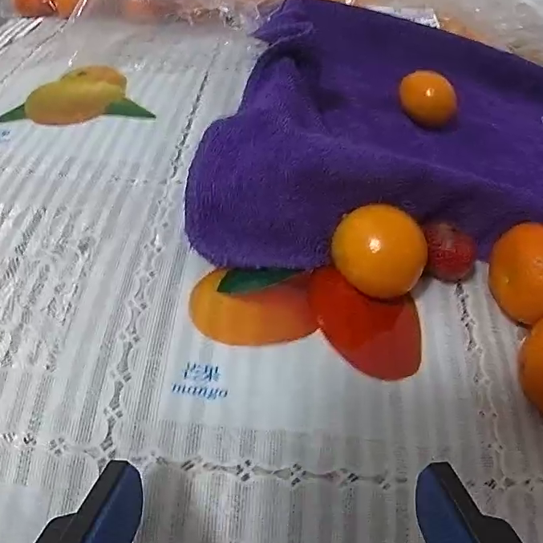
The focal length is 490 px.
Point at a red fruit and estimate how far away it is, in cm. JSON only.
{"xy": [449, 251], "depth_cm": 18.0}
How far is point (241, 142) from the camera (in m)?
0.169
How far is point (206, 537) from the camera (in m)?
0.122
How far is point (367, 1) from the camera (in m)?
0.312
